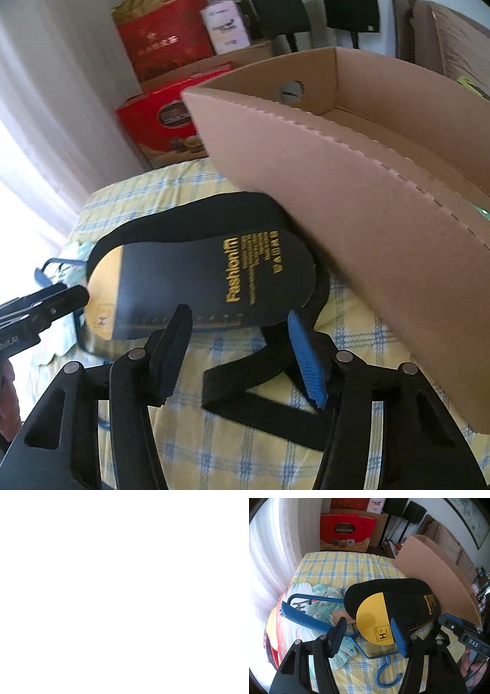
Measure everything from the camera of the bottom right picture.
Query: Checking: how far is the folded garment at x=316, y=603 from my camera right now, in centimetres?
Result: 15.1 cm.
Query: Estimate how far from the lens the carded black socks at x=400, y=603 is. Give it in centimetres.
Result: 16.1 cm.
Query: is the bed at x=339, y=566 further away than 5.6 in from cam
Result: Yes.
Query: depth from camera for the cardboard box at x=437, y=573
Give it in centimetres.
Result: 18.0 cm.
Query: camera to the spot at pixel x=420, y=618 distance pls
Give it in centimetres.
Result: 16.4 cm.
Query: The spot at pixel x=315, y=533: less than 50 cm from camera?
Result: Yes.
